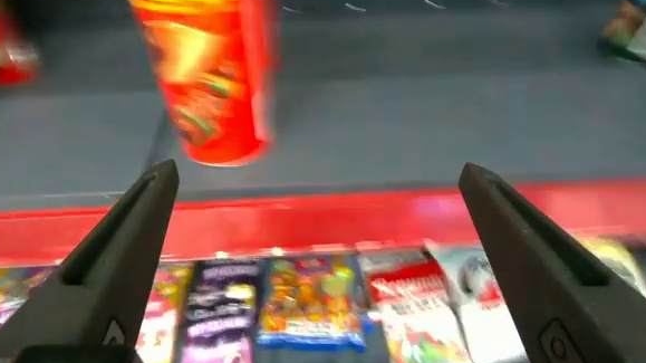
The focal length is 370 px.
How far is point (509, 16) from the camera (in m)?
0.436
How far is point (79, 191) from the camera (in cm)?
24.4
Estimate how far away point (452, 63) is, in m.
0.359
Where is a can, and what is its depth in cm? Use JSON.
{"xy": [201, 20], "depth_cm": 19.0}
